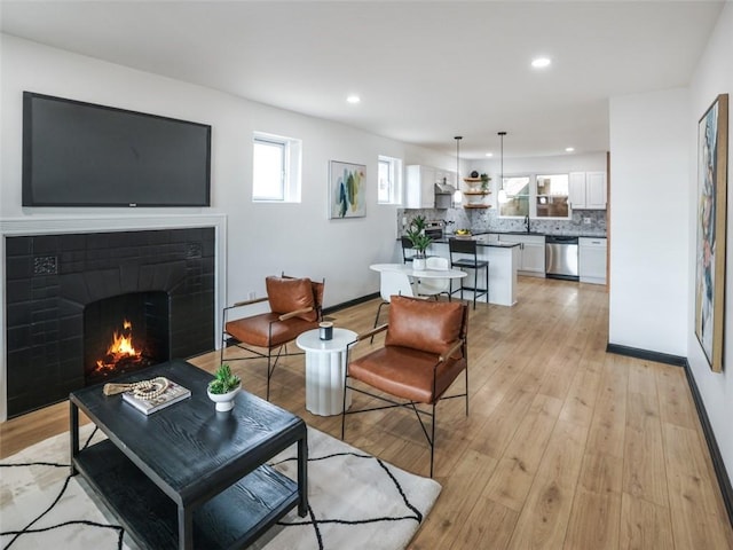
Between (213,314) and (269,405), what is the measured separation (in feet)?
7.40

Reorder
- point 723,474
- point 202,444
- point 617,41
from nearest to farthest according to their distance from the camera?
point 202,444, point 723,474, point 617,41

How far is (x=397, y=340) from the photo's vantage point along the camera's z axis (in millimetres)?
2846

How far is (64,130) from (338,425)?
9.32 feet

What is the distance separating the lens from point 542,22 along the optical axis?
2.53 meters

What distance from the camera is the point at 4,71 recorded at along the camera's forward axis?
2.70 metres

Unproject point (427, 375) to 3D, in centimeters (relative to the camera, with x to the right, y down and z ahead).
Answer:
(35, 58, 238)

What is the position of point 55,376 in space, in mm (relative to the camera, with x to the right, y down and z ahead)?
(-2283, 744, 3041)

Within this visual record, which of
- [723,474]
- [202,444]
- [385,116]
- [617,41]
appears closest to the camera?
[202,444]

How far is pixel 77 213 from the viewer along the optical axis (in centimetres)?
310

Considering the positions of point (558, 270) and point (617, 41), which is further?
point (558, 270)

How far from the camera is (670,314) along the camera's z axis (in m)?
3.82

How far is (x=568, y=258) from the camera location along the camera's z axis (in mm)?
8234

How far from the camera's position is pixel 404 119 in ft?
17.2

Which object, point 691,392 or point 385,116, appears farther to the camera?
point 385,116

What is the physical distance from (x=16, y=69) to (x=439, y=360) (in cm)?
332

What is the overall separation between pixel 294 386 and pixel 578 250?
6.79 metres

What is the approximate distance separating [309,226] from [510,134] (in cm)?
338

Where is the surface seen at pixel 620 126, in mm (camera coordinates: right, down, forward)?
(2422, -1416, 3955)

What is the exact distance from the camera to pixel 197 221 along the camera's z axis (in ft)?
12.7

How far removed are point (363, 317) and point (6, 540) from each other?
13.0 feet

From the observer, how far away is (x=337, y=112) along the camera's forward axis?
485 cm

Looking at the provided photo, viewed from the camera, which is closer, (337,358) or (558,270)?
(337,358)
